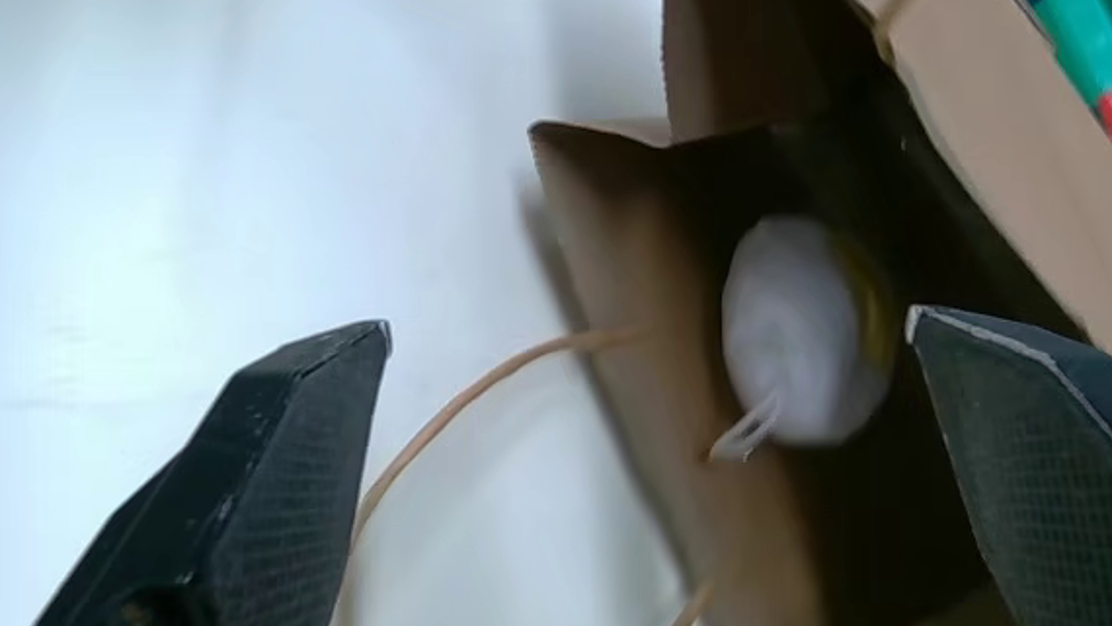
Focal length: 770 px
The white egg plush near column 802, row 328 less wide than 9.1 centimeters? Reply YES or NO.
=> YES
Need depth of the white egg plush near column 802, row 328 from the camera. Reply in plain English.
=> The white egg plush near column 802, row 328 lies at roughly 20.9 centimeters from the camera.
